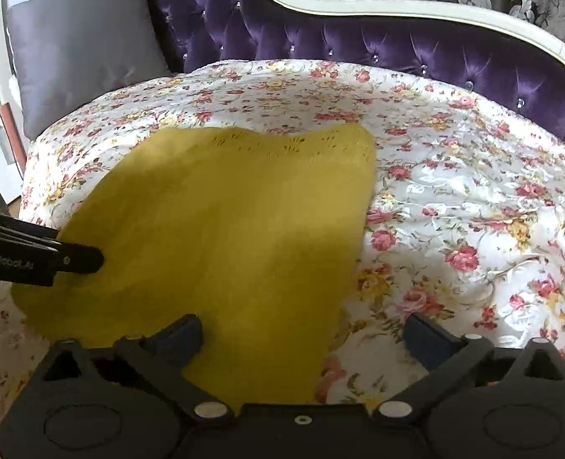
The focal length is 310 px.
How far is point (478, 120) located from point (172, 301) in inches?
17.25

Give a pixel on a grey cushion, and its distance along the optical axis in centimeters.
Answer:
[79,55], 47.1 centimeters

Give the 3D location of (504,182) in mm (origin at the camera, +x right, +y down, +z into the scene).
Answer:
(225, -51, 260)

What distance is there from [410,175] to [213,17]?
0.662 meters

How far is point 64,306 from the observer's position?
15.6 centimetres

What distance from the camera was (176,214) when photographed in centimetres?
19.1

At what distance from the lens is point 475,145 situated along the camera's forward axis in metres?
0.300

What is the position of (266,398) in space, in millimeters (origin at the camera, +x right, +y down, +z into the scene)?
(-7, 67, 112)

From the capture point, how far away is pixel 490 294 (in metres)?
0.142

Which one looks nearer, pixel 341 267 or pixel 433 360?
pixel 433 360

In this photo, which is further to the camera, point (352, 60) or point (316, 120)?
point (352, 60)

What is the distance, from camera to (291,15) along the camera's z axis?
0.572m

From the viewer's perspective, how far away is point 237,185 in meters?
0.199

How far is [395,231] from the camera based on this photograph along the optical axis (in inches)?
7.43

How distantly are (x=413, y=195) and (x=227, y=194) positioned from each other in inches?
5.45

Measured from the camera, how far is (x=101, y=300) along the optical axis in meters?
0.159

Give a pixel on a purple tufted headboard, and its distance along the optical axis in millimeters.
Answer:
(385, 51), 485 millimeters

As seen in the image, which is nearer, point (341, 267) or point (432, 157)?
point (341, 267)

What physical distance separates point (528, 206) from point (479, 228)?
10.3 cm
